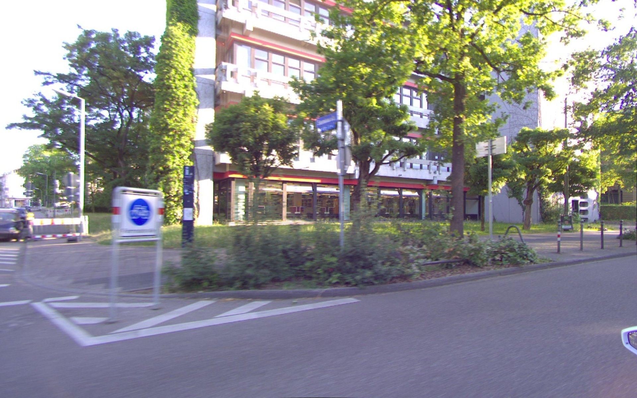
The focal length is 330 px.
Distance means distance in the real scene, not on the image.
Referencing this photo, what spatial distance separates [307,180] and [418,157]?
34.1 feet

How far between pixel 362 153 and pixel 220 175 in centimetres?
1168

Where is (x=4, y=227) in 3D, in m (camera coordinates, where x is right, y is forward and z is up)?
(-14.75, 15.21, -1.15)

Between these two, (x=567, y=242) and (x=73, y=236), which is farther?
(x=73, y=236)

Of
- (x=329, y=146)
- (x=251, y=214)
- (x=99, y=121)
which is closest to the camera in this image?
(x=251, y=214)

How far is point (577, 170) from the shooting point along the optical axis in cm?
2411

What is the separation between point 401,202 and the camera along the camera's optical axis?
31.4m

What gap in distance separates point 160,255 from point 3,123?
25.5 meters

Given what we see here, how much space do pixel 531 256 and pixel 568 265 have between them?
0.81 meters

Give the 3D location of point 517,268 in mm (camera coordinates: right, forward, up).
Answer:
(4797, 7978, -1584)

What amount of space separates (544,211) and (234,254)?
3048cm

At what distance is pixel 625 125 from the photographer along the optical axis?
1672 centimetres

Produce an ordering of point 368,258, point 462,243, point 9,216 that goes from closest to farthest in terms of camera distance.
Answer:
point 368,258 → point 462,243 → point 9,216

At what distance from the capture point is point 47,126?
972 inches

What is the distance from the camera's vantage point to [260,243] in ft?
20.7

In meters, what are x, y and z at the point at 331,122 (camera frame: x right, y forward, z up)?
(0.23, 6.86, 1.58)

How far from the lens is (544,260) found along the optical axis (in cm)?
860

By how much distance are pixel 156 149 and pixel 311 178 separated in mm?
9974

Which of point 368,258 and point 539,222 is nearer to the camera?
point 368,258

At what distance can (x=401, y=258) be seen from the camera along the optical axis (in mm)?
6705

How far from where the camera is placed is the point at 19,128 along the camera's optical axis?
25.1 meters

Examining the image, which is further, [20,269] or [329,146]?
[329,146]

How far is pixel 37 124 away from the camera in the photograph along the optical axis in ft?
78.9
